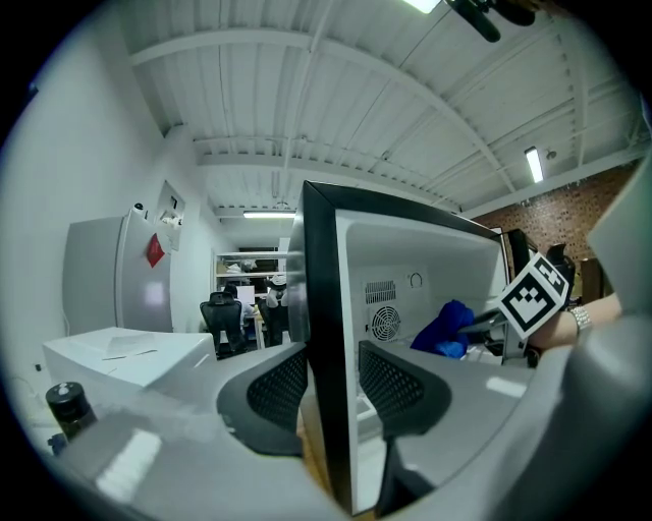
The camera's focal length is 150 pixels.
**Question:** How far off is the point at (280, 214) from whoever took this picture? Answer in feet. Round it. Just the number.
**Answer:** 9

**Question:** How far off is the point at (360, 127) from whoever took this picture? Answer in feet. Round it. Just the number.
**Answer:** 5

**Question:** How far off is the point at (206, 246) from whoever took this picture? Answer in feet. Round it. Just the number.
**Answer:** 8

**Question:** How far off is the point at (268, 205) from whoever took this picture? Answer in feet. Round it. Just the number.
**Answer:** 10

